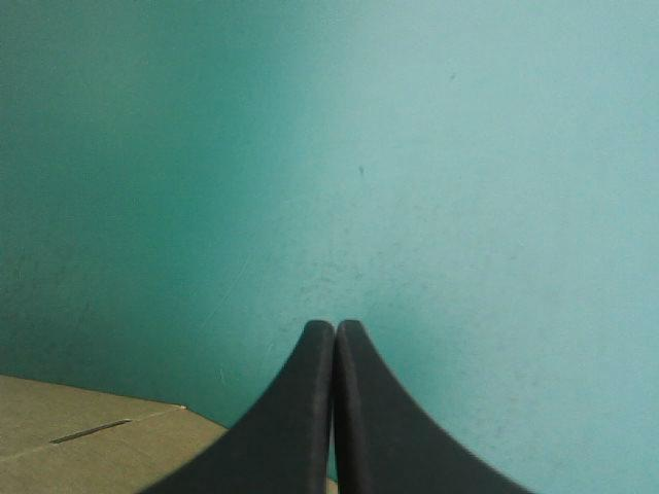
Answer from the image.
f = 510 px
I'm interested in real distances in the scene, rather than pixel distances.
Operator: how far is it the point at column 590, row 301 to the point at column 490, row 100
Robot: About 14.0 centimetres.
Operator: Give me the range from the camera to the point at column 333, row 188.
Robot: About 33.2 centimetres.
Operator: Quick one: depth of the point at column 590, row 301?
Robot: About 30.3 centimetres.
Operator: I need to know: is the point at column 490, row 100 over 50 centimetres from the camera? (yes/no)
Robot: no
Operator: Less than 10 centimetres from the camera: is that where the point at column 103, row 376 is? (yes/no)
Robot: no
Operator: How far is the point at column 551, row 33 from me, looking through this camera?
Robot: 34.4 centimetres.
